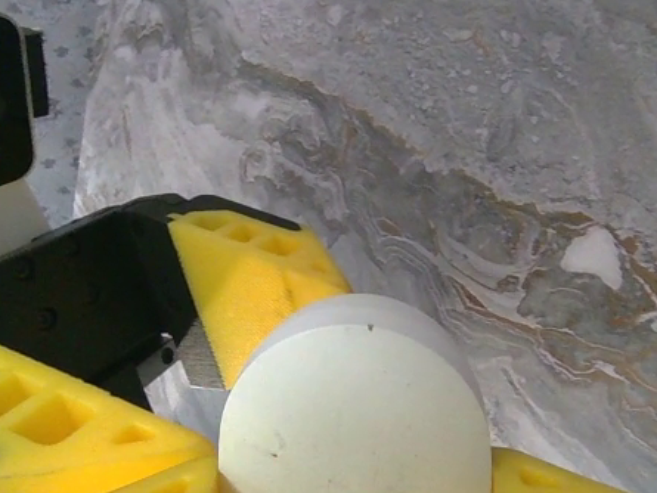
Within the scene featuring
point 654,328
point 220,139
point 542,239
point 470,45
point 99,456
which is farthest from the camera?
point 220,139

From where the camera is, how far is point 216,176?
1.239 ft

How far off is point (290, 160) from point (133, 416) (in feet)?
0.756

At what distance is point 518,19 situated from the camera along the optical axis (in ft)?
0.699

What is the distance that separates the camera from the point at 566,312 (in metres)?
0.195

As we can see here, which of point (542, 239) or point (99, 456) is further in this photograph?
point (542, 239)

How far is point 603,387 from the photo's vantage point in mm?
184

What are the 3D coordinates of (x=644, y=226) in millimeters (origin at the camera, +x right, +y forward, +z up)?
(99, 176, 6)

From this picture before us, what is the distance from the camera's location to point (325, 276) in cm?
15.1

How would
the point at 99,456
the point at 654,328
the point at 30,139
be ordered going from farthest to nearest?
the point at 654,328 → the point at 30,139 → the point at 99,456

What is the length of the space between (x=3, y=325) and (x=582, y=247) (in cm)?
17.5

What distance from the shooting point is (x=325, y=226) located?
29.3 cm

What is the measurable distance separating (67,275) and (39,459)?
0.082 m

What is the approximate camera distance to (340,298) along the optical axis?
90 millimetres

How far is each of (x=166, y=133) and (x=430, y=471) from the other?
40.1 cm

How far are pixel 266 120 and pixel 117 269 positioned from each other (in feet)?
0.588

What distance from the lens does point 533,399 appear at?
0.203 metres

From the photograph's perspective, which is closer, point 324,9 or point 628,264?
point 628,264

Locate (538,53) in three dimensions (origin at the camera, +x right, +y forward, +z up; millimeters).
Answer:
(75, 207, 69)

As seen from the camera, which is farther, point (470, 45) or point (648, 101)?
point (470, 45)

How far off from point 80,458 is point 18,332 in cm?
7.3

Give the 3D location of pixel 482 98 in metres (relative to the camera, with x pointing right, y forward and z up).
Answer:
(0.060, 0.224, 0.058)

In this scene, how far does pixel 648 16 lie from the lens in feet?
0.583
